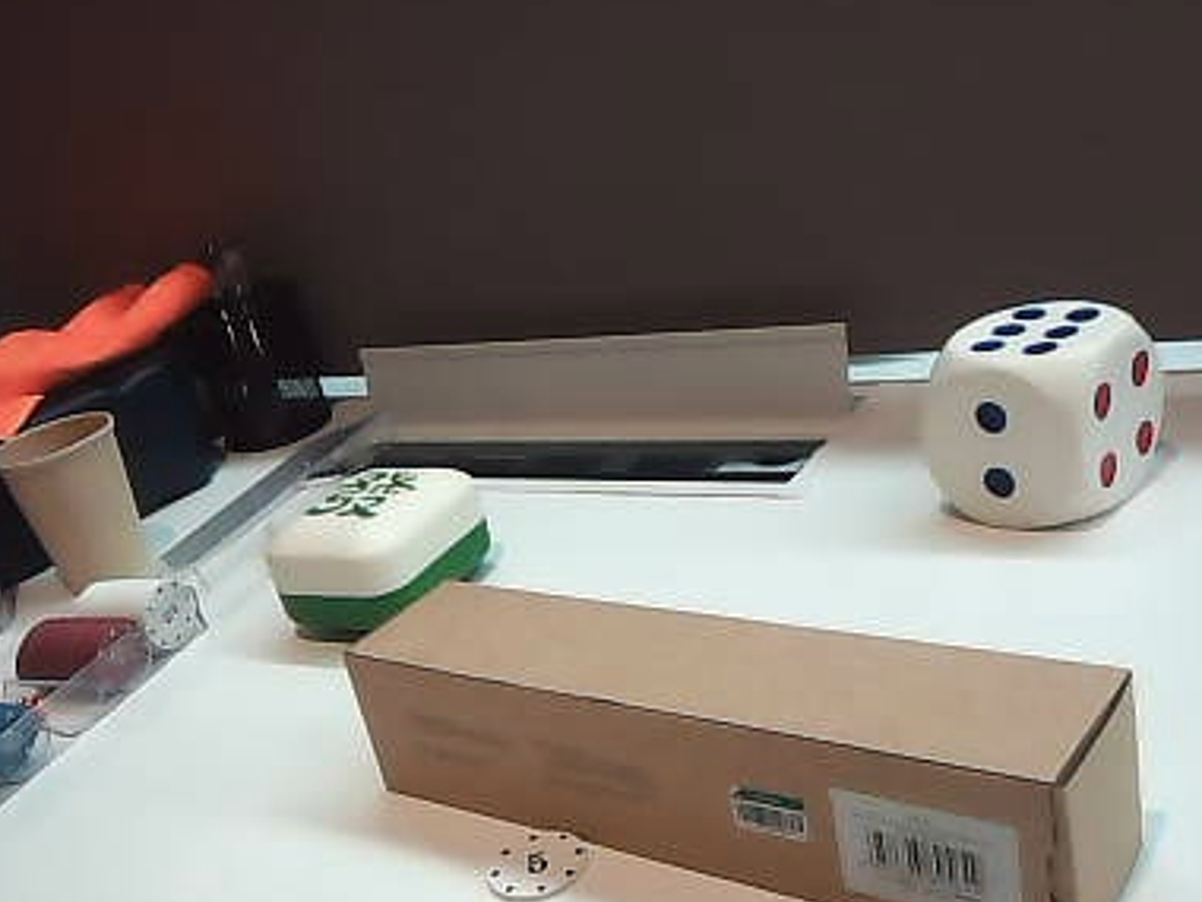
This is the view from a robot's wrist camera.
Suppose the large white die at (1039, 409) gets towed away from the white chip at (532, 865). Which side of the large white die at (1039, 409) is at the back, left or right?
Left.
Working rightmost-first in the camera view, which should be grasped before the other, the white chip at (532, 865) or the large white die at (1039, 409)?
The large white die.
